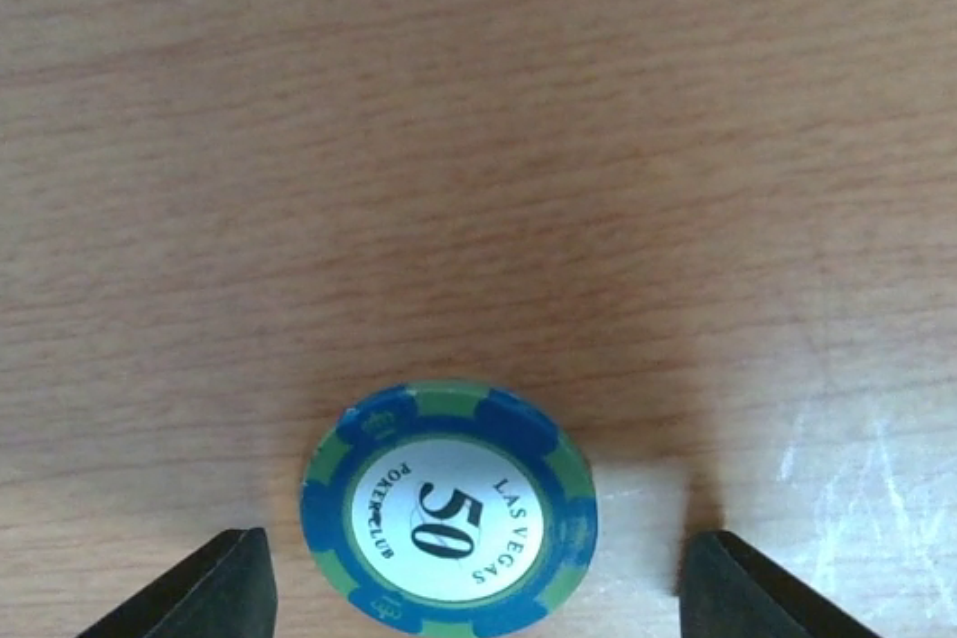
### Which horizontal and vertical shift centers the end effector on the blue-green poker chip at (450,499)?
left: 4 mm; up: 11 mm

